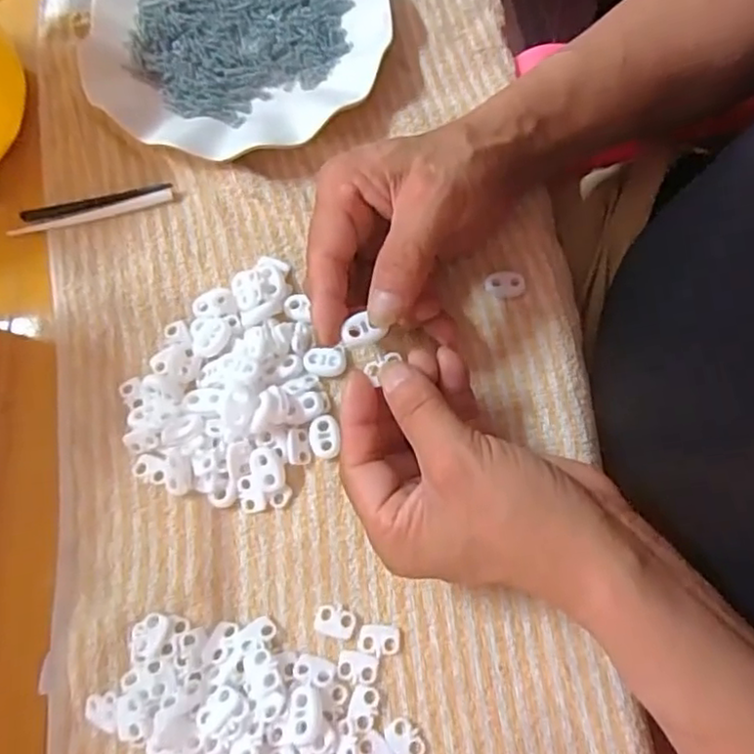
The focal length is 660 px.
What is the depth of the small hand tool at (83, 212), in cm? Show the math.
Opposite edges: (9, 230), (176, 197)
Actual size parallel to the image plane: about 9.9 cm
Size in the image = sqrt((176 - 9)^2 + (230 - 197)^2) = 170 px
Distance = focal length * actual size / size in the image = 660 * 9.9 / 170 = 38.4 cm
